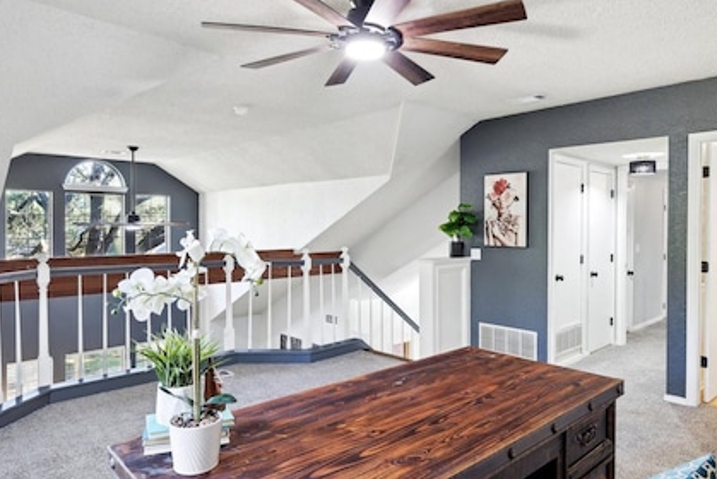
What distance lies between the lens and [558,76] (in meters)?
3.69

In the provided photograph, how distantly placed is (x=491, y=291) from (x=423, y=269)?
0.79 m

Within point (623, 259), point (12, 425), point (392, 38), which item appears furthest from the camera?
point (623, 259)

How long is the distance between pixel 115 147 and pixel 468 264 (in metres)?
4.66

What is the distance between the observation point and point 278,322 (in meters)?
8.38

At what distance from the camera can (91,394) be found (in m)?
3.54

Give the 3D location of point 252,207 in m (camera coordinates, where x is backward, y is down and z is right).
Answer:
(-7.59, -0.48, -1.58)

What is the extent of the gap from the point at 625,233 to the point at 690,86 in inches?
106

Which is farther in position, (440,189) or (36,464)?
(440,189)

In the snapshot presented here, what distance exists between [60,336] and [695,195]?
8.32 metres

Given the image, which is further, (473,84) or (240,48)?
(473,84)

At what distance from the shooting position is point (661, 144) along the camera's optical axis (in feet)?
14.3

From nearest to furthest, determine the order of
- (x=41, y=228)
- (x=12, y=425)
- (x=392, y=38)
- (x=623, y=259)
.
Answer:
(x=392, y=38) < (x=12, y=425) < (x=623, y=259) < (x=41, y=228)

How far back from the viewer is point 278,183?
22.9ft

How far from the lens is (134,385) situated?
12.3 ft

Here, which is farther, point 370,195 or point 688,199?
point 370,195

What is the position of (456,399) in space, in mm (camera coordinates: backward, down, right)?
(-1809, 570, 351)

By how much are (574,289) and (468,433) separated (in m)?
4.08

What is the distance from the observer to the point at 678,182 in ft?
12.7

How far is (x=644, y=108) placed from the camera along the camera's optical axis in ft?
13.3

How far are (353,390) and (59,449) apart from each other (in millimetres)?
1841

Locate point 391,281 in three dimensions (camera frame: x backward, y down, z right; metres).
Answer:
(-7.46, 0.61, 0.49)

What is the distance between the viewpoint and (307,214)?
6.58 meters
